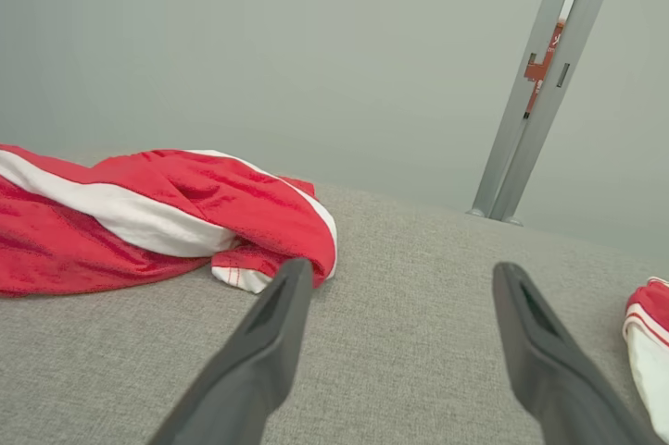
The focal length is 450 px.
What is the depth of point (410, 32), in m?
0.647
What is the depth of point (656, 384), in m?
0.255
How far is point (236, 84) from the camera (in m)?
0.701
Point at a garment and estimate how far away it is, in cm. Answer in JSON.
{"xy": [68, 228], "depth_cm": 25.5}
